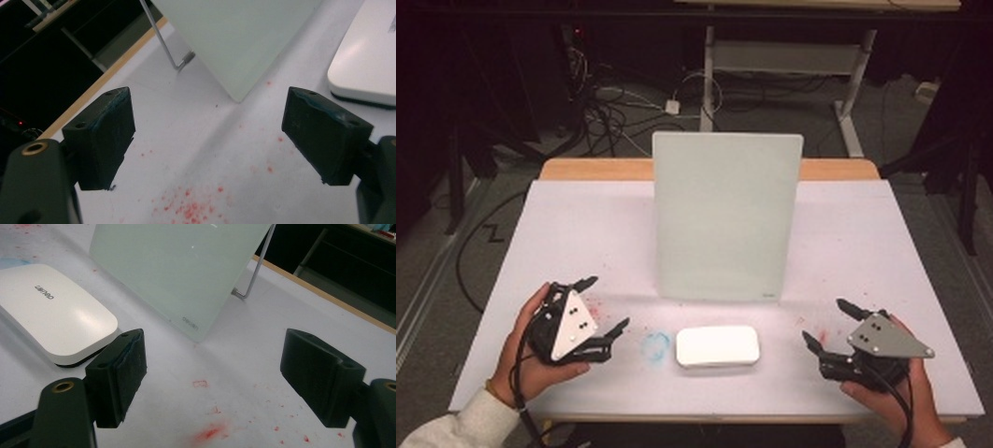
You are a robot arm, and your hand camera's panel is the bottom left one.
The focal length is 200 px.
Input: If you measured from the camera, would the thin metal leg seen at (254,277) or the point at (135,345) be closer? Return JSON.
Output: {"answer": "point at (135,345)"}
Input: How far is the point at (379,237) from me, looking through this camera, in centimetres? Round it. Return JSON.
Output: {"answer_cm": 132}
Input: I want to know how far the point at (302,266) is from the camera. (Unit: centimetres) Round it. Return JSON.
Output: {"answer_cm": 154}
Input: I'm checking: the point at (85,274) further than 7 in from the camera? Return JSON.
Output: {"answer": true}
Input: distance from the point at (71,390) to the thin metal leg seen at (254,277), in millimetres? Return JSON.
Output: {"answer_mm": 267}
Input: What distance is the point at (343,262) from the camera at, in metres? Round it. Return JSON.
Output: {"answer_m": 1.46}
